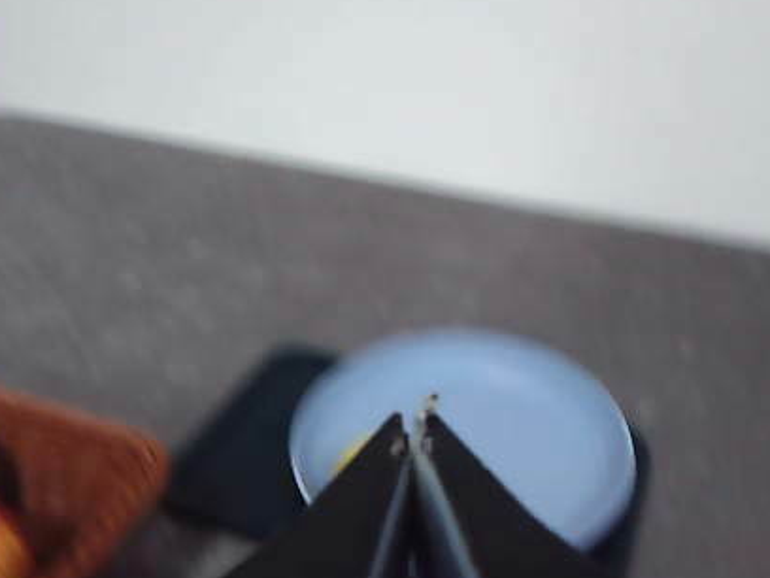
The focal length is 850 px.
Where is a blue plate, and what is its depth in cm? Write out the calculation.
Location: (538, 420)
Edge pixels: (304, 398), (632, 457)
Size in the image = sqrt((632 - 304)**2 + (457 - 398)**2) = 333 px
Real size ~ 19.8 cm
Distance = focal length * real size / size in the image = 850 * 19.8 / 333 = 50.5 cm
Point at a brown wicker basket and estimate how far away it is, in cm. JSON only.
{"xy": [82, 476], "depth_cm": 46.5}
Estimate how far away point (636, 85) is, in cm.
73.9
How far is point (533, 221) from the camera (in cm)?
79.4
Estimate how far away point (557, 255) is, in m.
0.738
